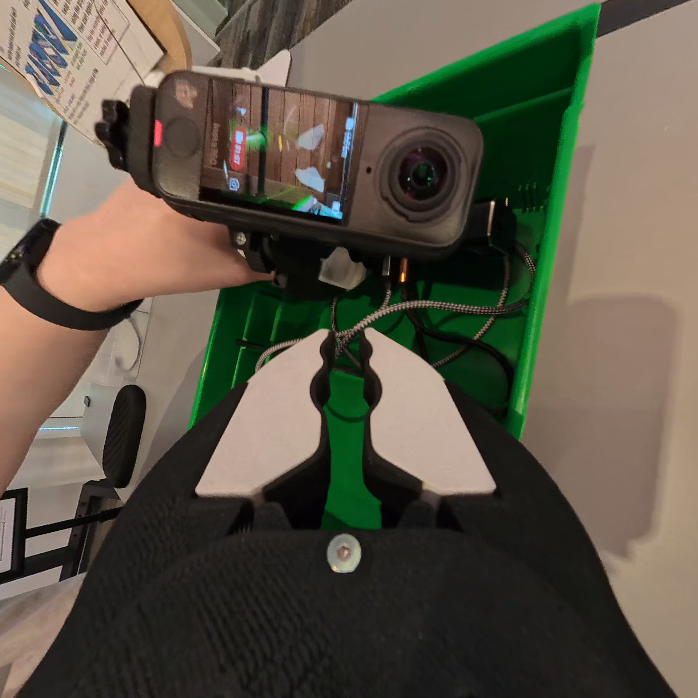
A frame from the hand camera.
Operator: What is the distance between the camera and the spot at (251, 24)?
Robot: approx. 225.8 centimeters
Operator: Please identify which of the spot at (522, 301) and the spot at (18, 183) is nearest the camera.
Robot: the spot at (522, 301)
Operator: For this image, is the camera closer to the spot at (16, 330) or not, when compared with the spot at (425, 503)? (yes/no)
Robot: no
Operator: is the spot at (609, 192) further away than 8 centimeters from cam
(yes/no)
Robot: yes
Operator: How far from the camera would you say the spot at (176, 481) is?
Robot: approx. 6.6 centimeters
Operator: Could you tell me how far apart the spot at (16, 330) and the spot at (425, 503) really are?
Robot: approx. 23.1 centimeters
